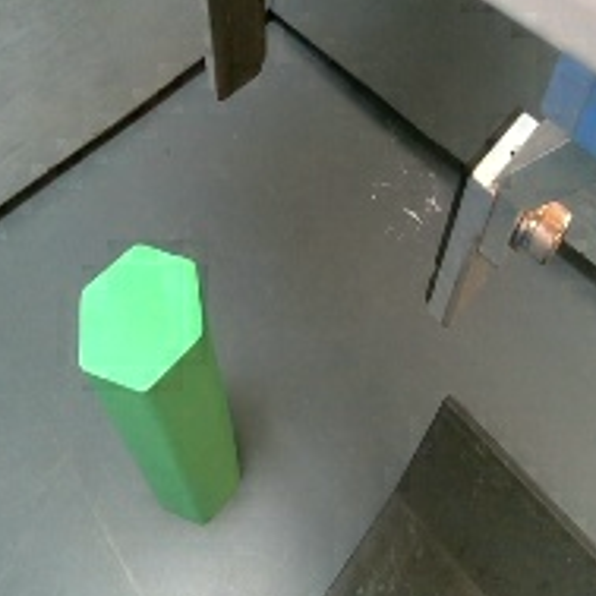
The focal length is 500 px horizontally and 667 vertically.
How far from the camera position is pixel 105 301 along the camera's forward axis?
0.152 m

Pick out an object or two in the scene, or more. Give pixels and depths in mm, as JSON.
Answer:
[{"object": "peg", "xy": [159, 367], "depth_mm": 142}]

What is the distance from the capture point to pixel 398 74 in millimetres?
312

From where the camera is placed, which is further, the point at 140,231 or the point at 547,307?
the point at 140,231

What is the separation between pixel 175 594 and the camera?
0.210 metres

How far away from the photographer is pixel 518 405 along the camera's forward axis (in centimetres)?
24.3

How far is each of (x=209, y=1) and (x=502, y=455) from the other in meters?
0.163

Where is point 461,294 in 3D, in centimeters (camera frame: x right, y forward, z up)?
(4.3, 12.8, 0.1)

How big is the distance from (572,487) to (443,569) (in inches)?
2.79

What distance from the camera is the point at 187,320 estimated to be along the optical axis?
148 millimetres

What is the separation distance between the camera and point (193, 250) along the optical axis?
0.941 ft

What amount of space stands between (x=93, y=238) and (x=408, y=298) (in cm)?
18.5

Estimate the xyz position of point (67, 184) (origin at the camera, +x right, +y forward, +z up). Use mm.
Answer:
(-146, 311, 54)

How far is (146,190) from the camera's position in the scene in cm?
30.8

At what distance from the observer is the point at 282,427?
9.46 inches

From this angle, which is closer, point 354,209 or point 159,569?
point 159,569

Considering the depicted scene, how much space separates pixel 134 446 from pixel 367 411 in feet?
0.373

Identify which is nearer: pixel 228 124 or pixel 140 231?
pixel 140 231
